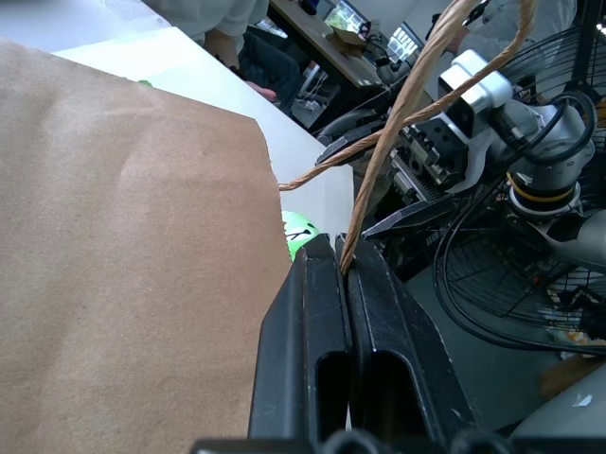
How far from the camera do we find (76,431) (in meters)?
0.095

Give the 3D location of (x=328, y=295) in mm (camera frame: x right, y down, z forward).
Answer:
(5, 12, 68)

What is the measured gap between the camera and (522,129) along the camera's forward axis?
0.887 feet

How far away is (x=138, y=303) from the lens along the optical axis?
0.391ft

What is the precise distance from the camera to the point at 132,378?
0.105 m

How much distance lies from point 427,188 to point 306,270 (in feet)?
0.815

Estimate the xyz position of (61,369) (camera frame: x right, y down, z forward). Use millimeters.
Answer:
(-68, 40, 104)

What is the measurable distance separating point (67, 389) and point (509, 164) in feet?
1.084

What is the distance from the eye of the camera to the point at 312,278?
0.071 meters

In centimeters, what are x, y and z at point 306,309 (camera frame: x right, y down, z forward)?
(0.1, 1.4, 6.4)

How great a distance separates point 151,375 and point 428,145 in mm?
234

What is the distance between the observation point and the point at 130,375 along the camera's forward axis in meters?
0.106

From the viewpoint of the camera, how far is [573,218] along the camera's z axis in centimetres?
36.3

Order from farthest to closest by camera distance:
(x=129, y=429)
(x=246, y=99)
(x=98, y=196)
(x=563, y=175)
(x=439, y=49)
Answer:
(x=246, y=99)
(x=563, y=175)
(x=98, y=196)
(x=129, y=429)
(x=439, y=49)

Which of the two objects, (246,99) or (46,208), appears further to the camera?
(246,99)

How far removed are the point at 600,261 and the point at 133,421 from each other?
410mm

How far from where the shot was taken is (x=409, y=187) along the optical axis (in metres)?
0.301

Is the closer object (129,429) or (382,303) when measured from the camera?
(382,303)

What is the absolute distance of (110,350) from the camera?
0.108 metres

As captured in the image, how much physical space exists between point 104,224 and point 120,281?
0.073ft

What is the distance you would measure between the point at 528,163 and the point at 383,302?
0.317 m

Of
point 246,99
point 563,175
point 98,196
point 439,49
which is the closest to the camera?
point 439,49

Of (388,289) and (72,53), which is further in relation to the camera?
(72,53)
